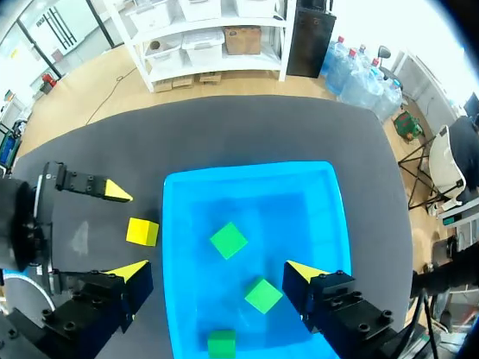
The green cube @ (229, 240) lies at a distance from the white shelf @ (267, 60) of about 1470 millimeters.
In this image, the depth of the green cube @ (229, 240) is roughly 183 millimeters.
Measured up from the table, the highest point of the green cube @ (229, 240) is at 39 millimeters.
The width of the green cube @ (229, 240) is 29 millimeters.
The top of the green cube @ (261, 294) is 40 millimeters above the table.
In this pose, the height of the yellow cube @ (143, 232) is 30 millimeters.
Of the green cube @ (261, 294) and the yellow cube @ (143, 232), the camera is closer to the green cube.
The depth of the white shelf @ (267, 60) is 1077 millimeters.
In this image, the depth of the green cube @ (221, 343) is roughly 155 millimeters.
